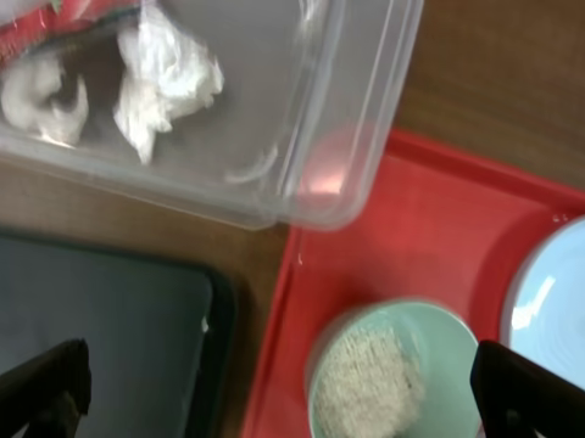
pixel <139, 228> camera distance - 23.8 centimeters.
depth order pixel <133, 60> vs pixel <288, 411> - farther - Pixel <288, 411>.
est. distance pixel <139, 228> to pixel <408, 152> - 18.9 centimeters.
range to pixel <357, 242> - 27.8 centimeters.
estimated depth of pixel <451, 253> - 30.0 centimeters.
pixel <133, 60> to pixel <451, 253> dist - 25.0 centimeters.
